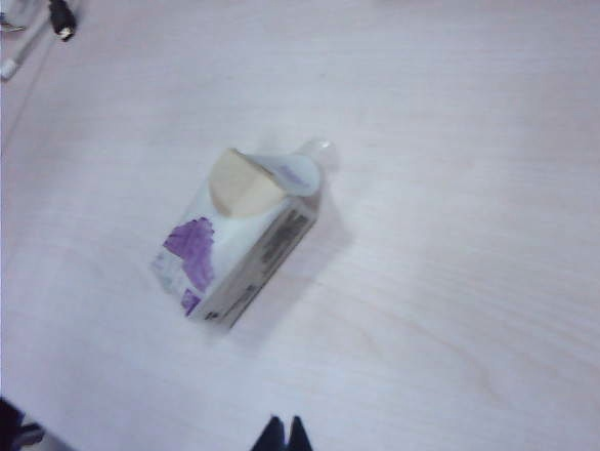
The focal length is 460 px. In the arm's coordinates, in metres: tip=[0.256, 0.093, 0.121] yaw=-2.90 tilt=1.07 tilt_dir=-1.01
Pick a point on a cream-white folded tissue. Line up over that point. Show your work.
Cream-white folded tissue: pixel (243, 183)
Where the gripper would land: (437, 443)
Error right in the picture ≈ -0.073 m
Error up in the picture ≈ 0.110 m
Picture right, in the arm's axes = (cos(yaw), sin(yaw)) = (cos(-2.90), sin(-2.90)) = (-0.971, -0.239)
Picture up, in the arm's axes = (-sin(yaw), cos(yaw)) = (0.239, -0.971)
Move = error right · picture right + error up · picture up = -0.073 · (-0.971, -0.239) + 0.110 · (0.239, -0.971) = (0.097, -0.089) m
New position = tip + move = (0.256, 0.093) + (0.097, -0.089) = (0.353, 0.004) m
Length of the move = √(0.097² + (-0.089)²) = 0.132 m
Lined up to begin with (within 0.02 m)? 0.132 ≥ 0.02, so no
